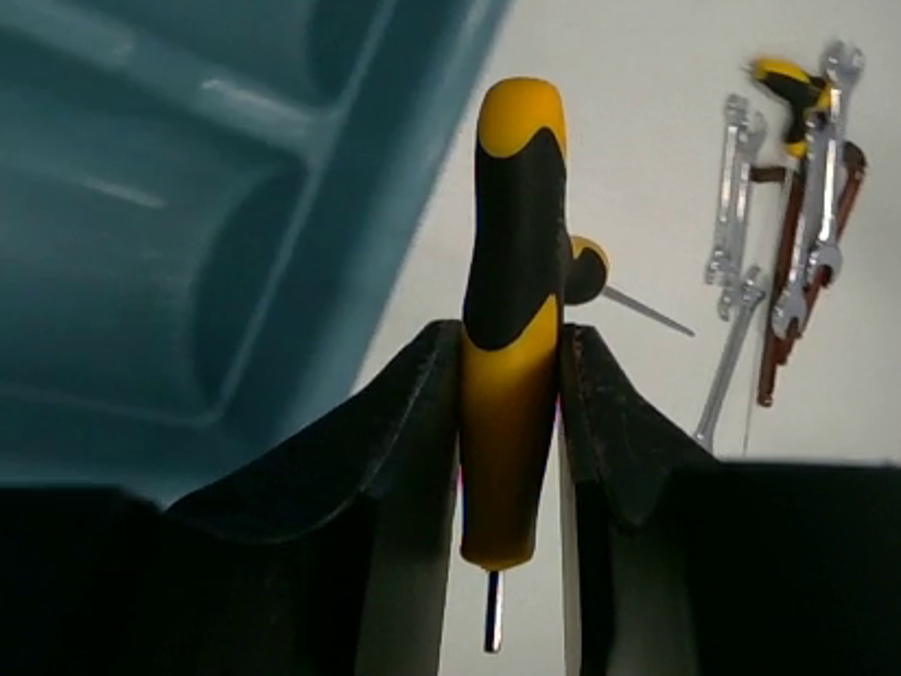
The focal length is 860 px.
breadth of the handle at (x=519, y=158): 1.4 cm.
